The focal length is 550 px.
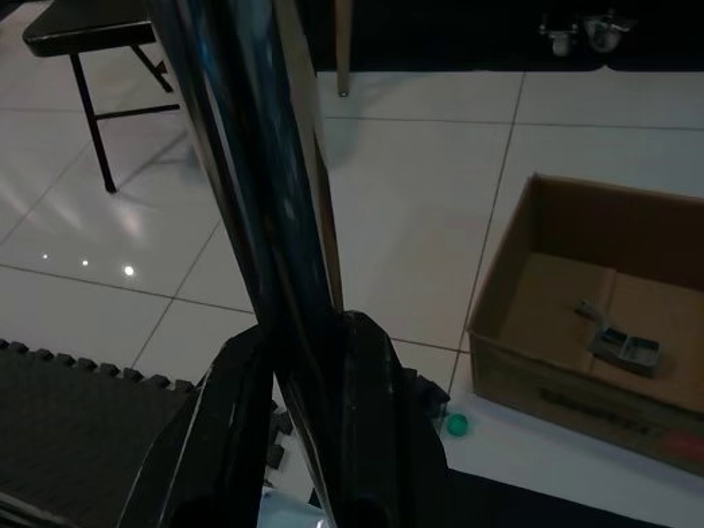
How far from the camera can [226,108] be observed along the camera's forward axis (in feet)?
0.239

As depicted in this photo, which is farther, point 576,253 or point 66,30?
point 66,30

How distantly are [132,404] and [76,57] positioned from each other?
2.665 feet

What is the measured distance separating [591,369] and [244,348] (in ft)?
2.692

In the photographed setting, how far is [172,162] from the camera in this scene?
1.396m

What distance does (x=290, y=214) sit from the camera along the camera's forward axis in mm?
81

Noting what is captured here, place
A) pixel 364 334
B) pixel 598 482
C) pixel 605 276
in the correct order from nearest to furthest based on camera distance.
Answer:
pixel 364 334 < pixel 598 482 < pixel 605 276

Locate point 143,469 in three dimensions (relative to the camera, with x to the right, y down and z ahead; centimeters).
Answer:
(-2.7, 2.7, 7.0)

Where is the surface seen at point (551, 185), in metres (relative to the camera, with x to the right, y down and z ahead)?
(0.307, -0.119, 0.825)

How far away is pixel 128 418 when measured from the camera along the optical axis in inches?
37.07

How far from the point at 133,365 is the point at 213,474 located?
104.9 cm

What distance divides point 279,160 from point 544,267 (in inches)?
36.13

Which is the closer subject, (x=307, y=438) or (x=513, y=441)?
(x=307, y=438)

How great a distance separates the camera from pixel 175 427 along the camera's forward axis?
75 mm

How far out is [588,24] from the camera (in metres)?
1.236

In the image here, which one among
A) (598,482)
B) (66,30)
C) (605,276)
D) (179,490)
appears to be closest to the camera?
(179,490)

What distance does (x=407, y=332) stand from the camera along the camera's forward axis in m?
0.930

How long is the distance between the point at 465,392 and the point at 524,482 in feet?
0.507

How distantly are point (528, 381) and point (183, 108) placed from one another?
28.16 inches

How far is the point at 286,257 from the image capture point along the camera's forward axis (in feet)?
0.274

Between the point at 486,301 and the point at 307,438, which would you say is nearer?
the point at 307,438

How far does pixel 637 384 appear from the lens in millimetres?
779

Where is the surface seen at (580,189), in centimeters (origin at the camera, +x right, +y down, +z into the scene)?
(34.5, -11.1, 80.6)
